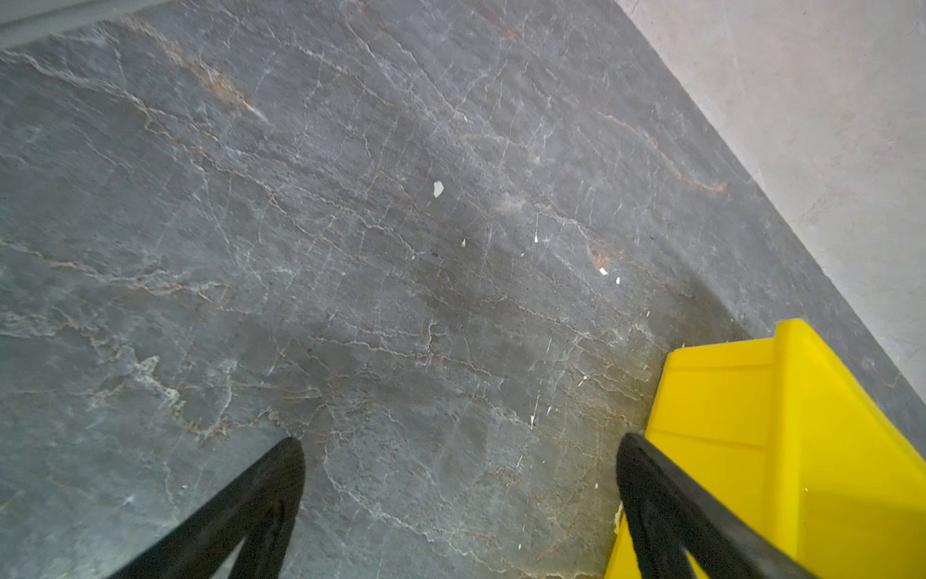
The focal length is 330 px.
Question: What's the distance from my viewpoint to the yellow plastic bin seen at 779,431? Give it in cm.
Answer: 14.8

